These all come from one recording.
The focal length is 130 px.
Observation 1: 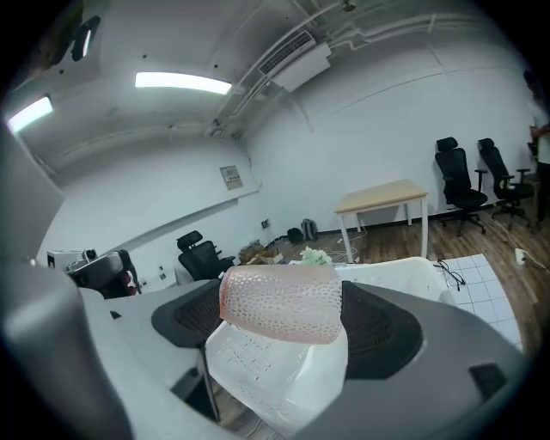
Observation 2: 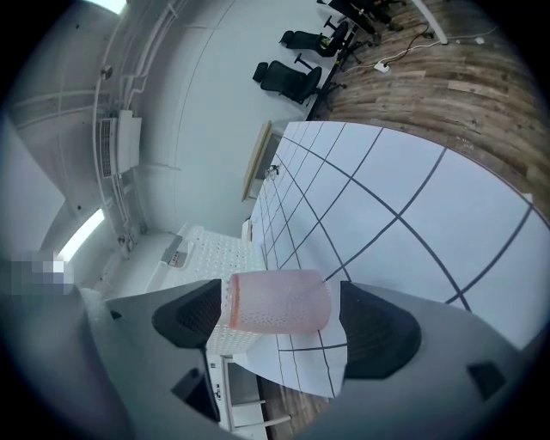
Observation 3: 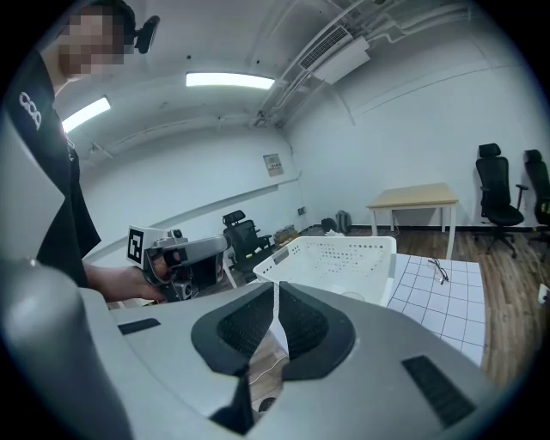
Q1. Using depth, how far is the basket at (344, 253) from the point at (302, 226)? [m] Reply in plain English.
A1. Between the basket at (344, 253) and the point at (302, 226), the distance is 3.19 metres.

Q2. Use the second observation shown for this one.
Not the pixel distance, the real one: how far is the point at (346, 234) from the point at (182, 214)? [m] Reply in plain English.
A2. The straight-line distance between the point at (346, 234) and the point at (182, 214) is 3.40 metres.

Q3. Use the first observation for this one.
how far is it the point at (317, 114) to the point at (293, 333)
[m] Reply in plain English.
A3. The 3D distance between the point at (317, 114) and the point at (293, 333) comes to 2.79 metres.

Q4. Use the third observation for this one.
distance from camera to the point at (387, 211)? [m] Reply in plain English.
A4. The range from the camera to the point at (387, 211) is 1.91 metres.

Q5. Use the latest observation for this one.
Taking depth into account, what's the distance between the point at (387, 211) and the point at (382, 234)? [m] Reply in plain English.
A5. The 3D distance between the point at (387, 211) and the point at (382, 234) comes to 0.43 metres.

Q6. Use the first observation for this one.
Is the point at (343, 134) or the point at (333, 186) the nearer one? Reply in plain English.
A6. Of the point at (333, 186) and the point at (343, 134), the one nearer the lens is the point at (343, 134).

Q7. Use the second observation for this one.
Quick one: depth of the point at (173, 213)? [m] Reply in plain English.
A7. Seen from the camera, the point at (173, 213) lies at a depth of 2.60 metres.

